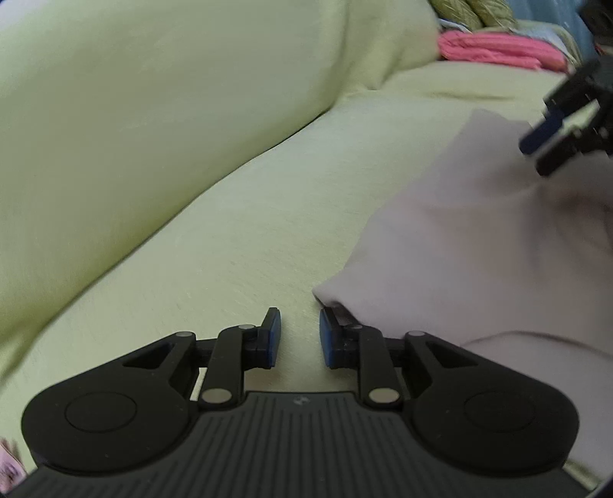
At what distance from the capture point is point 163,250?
360mm

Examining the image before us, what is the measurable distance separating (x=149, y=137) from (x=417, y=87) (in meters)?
0.557

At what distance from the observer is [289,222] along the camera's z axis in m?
0.297

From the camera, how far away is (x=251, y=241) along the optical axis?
0.294 metres

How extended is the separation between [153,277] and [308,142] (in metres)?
0.320

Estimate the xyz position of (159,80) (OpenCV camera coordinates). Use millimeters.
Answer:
(-215, -249, 340)

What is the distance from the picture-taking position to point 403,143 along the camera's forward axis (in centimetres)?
35.2

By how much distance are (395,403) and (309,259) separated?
186 mm

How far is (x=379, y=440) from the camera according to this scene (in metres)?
0.044

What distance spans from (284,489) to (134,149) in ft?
1.441

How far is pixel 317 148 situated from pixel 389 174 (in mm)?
159

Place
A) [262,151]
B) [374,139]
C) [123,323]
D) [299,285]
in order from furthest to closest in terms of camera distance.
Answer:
1. [262,151]
2. [374,139]
3. [123,323]
4. [299,285]

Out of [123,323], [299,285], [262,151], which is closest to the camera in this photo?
[299,285]

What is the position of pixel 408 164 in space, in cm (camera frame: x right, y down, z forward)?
(12.4, -9.3, 30.7)

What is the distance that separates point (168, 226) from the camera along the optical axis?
41.0cm

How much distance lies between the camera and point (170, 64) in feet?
1.118

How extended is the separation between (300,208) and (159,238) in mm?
231

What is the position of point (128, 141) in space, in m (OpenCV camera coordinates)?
(-0.253, -0.151, 0.342)

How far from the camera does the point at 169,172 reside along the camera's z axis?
0.398m

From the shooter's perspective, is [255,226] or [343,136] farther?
[343,136]

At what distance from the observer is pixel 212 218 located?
37.1cm

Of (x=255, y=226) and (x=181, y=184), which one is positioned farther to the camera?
(x=181, y=184)
